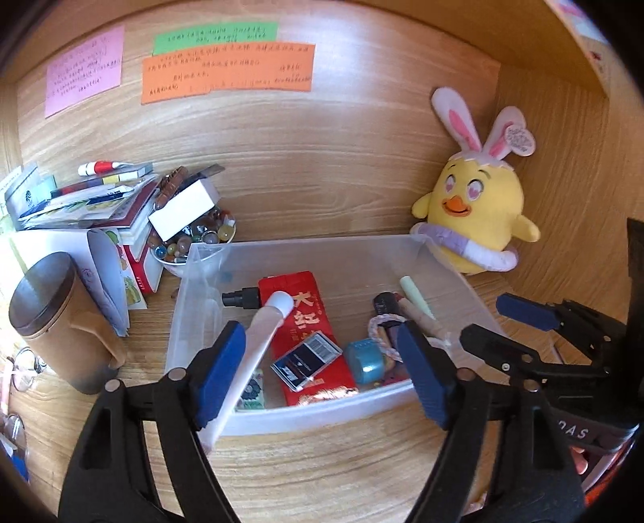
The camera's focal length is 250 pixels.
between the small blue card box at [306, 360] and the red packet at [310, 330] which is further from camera The red packet, I'd say.
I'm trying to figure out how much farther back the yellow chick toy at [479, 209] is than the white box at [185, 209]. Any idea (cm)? It's 3.7 centimeters deeper.
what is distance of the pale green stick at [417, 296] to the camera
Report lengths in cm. I'd say 27.4 centimeters.
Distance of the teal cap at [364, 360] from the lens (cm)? I'd say 18.3 centimeters.
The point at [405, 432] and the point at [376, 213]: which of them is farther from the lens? The farther one is the point at [376, 213].
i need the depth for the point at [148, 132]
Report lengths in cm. Around 21.6 centimeters.
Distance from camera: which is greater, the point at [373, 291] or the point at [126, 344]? That's the point at [373, 291].
